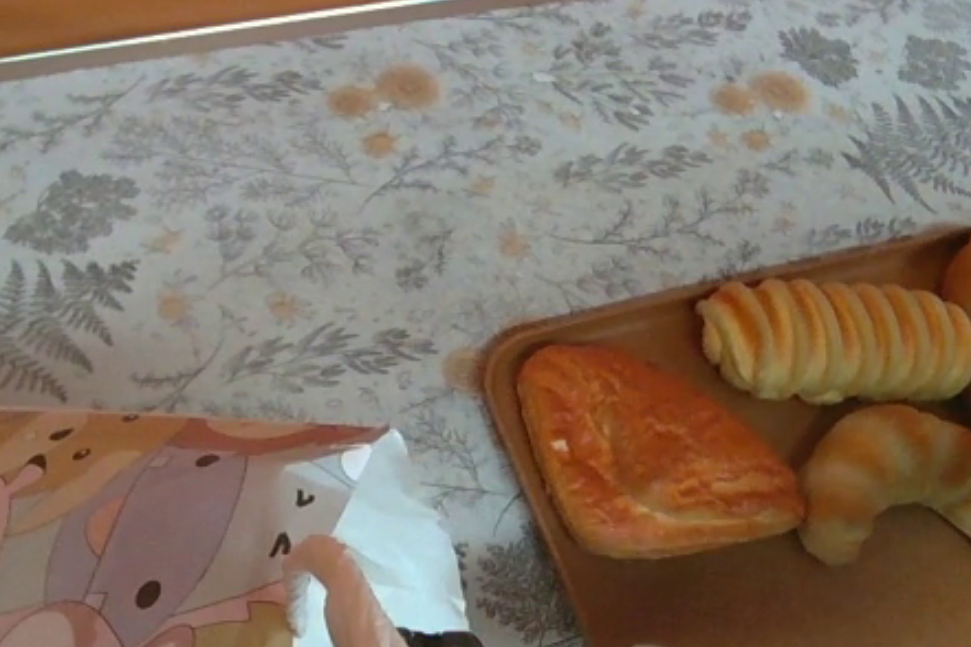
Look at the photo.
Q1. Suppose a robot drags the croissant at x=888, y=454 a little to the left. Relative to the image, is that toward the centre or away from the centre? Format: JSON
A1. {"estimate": "toward the centre"}

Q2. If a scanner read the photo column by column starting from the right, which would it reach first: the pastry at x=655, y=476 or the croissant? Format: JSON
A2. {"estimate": "the croissant"}

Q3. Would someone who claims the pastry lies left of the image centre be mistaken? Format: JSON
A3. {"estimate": "yes"}

